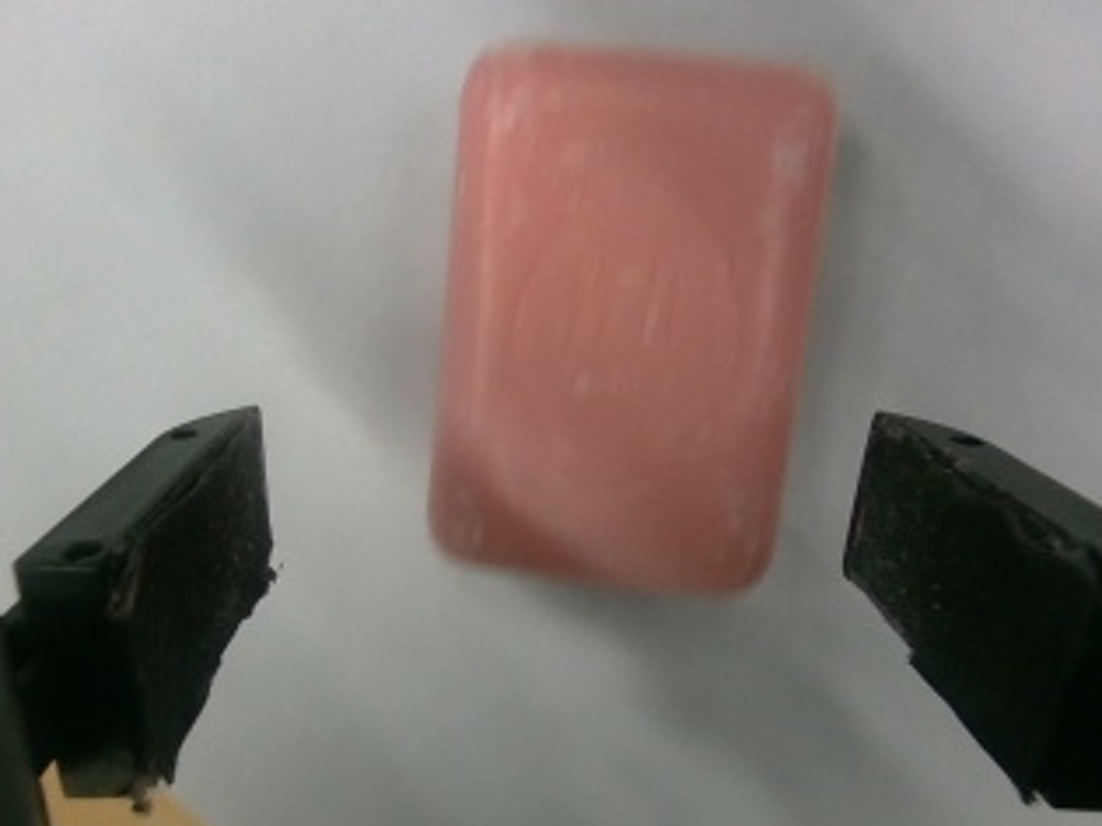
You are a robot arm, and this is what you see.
I'm wondering whether the pink soap bar is less wide than 9 cm. (Y/N)
Y
Figure out the length of the pink soap bar.
7.4 cm
camera to the pink soap bar distance pls
10.3 cm
